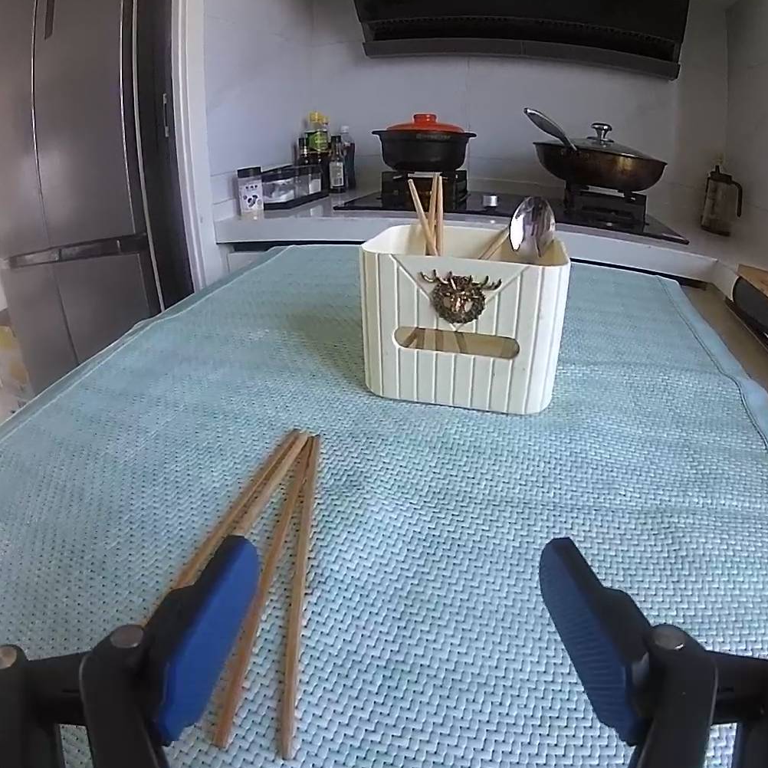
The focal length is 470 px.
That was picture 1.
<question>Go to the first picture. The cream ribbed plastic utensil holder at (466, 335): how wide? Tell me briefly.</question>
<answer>Around 154 millimetres, I'd say.</answer>
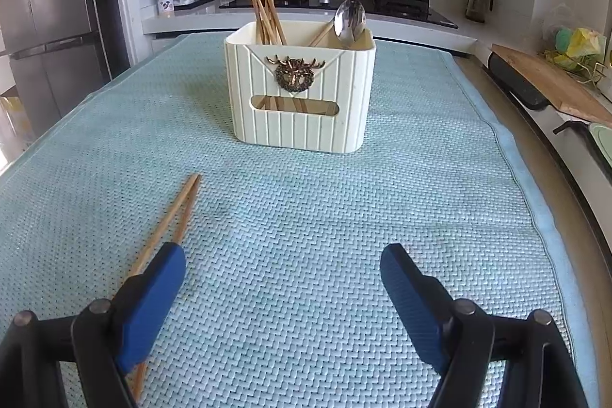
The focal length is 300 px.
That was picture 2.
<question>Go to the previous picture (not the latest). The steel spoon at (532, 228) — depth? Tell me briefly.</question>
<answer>Roughly 390 millimetres.</answer>
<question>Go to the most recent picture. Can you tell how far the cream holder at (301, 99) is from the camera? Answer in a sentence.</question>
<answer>The cream holder at (301, 99) sits about 308 millimetres away.</answer>
